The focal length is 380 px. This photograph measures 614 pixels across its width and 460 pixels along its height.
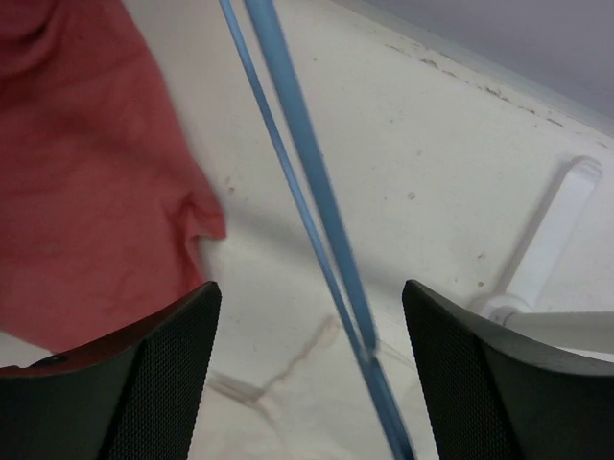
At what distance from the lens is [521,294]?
34.7 centimetres

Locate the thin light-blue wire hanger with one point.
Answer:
(309, 163)

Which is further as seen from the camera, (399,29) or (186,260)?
(399,29)

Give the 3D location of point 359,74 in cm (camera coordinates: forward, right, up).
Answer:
(40.3, 4.8, 17.4)

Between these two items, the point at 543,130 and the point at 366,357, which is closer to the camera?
the point at 366,357

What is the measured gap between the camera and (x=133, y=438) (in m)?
0.079

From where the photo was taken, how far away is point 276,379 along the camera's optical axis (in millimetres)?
347

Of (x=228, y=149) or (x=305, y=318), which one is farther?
(x=228, y=149)

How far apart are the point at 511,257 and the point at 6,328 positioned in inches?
19.11

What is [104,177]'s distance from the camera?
356 mm

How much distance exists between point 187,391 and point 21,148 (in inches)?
15.02

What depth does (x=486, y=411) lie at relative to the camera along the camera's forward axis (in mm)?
79

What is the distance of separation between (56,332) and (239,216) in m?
0.198

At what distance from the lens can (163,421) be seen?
3.69 inches

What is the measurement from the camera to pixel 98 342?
0.293 ft

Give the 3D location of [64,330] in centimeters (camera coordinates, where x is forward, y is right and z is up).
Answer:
(34.2, -22.9, -8.7)

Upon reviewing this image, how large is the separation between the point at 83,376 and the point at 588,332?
0.248m

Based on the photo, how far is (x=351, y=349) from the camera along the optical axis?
0.350m
